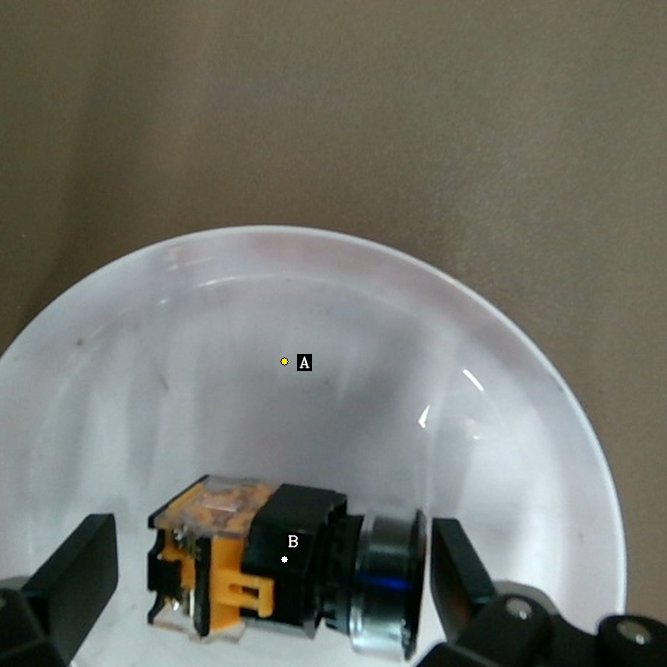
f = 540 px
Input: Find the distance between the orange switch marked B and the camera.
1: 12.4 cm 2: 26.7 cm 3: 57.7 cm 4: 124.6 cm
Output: 1: 12.4 cm
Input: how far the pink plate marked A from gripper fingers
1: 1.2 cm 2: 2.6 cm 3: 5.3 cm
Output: 3: 5.3 cm
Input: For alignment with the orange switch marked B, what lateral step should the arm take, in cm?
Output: 0.3 cm to the right
